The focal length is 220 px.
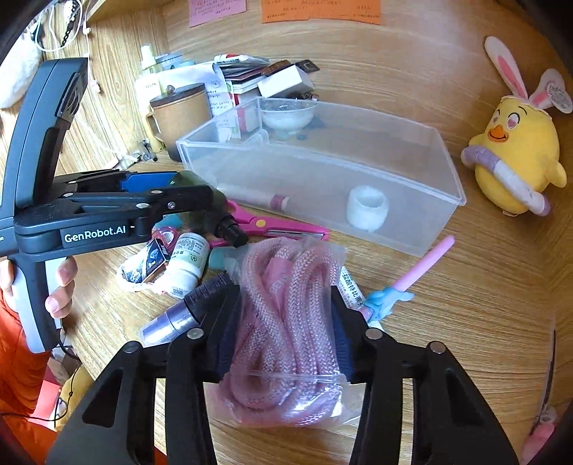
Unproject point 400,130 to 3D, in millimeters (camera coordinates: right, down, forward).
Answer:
(149, -134, 225)

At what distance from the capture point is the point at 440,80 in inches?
8.55

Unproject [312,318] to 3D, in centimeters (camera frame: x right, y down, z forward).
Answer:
(1.5, 3.9, 10.2)

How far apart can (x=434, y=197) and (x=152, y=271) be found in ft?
0.741

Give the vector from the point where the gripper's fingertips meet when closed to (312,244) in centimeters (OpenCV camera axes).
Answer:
(1.7, -3.2, 0.4)

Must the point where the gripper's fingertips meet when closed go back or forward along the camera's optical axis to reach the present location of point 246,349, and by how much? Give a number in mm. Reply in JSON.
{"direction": "back", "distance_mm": 35}

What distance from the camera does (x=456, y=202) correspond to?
11.4 cm

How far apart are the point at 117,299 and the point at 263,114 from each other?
0.314m

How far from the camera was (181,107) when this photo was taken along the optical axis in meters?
0.246

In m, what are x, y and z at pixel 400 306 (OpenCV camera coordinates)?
(0.091, 0.053, 0.146)

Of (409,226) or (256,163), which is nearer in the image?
(409,226)

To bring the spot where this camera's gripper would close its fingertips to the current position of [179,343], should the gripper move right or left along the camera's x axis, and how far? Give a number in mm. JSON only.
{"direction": "left", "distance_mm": 38}

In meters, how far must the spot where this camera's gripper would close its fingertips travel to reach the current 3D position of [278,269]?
0.020

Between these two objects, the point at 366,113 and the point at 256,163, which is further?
the point at 366,113

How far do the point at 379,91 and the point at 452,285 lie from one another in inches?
12.67

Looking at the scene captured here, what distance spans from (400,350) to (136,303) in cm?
19.9

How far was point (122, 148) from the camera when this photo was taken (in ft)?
1.188

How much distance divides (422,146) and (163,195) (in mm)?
288

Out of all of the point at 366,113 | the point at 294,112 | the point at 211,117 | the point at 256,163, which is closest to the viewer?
the point at 256,163

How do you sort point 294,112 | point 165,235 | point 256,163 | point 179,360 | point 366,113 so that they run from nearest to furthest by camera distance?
point 179,360 < point 256,163 < point 165,235 < point 366,113 < point 294,112

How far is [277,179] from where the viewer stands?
7.11 inches

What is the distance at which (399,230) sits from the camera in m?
0.161

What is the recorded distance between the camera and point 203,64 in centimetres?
23.4

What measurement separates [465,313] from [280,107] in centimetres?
33.4

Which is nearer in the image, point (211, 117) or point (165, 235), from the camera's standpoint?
point (165, 235)

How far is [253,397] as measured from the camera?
82mm

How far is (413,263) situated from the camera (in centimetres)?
17.0
